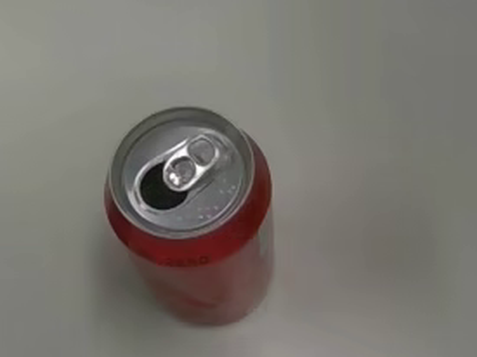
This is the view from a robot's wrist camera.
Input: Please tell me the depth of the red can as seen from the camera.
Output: 25.2 centimetres
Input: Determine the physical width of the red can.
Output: 6.2 centimetres
